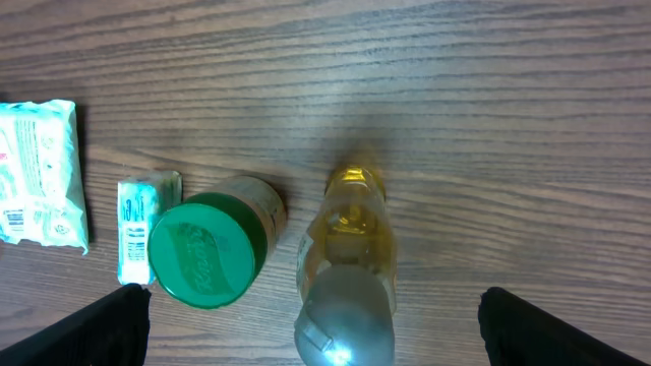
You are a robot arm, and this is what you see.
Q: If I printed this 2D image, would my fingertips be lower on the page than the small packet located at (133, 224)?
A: Yes.
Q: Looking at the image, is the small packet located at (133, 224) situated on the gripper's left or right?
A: Should be left.
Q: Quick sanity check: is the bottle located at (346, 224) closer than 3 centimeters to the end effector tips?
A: no
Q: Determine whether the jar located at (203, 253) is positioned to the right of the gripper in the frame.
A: no
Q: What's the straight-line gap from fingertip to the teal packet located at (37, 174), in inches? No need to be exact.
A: My estimate: 11 inches.
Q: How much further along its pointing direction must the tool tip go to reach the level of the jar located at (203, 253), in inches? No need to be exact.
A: The jar located at (203, 253) is 3 inches ahead.
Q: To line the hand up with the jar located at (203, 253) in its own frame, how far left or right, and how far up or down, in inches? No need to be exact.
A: It's 3 inches left and 2 inches down in the gripper's frame.
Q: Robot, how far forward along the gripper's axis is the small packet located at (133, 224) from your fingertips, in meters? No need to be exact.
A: The small packet located at (133, 224): 0.12 meters.
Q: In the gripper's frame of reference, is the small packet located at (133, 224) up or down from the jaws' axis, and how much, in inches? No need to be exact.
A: Move the gripper 2 inches down.
